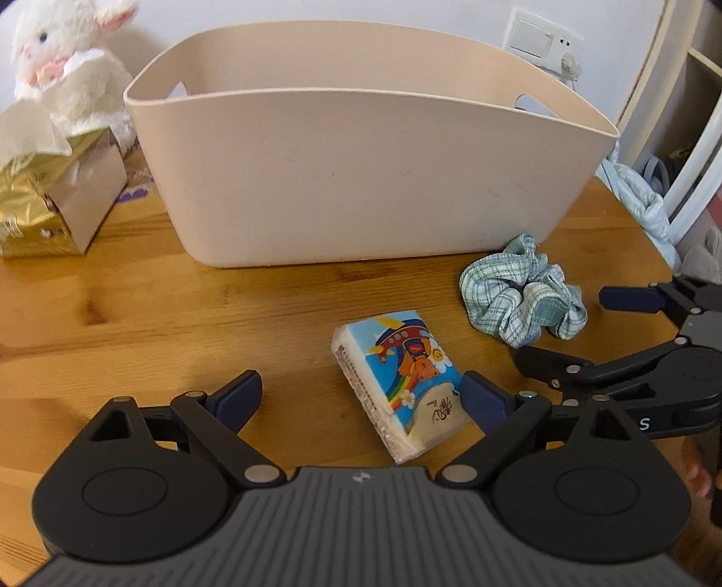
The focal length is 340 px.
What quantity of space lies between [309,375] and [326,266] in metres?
0.07

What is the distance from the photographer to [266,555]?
0.04 meters

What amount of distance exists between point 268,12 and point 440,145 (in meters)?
0.34

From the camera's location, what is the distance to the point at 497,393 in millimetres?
110

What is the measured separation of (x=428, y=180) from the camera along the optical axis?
0.15m

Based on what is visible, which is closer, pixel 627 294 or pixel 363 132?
pixel 363 132

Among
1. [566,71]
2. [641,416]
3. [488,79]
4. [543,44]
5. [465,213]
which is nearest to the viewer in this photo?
[641,416]

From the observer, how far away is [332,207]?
161mm

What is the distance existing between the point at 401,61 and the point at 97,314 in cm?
32.9

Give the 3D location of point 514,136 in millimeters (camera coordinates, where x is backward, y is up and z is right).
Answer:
(-133, 74, 71)

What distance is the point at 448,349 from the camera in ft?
0.62

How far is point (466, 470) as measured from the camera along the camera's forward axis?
0.06 metres

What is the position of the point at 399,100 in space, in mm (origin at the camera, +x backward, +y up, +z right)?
(-111, 73, 14)

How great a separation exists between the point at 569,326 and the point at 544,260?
4.7cm

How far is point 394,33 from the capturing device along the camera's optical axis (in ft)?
0.79

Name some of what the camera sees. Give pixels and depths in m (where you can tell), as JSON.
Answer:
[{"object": "wooden table", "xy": [181, 316], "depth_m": 0.178}, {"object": "white plush lamb", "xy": [68, 68]}, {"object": "gold tissue box", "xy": [50, 194]}, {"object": "colourful tissue pack", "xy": [400, 377], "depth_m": 0.137}, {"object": "scrunchie", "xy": [524, 294], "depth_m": 0.183}]

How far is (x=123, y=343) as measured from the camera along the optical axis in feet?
0.53

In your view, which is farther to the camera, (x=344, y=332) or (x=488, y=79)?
(x=488, y=79)
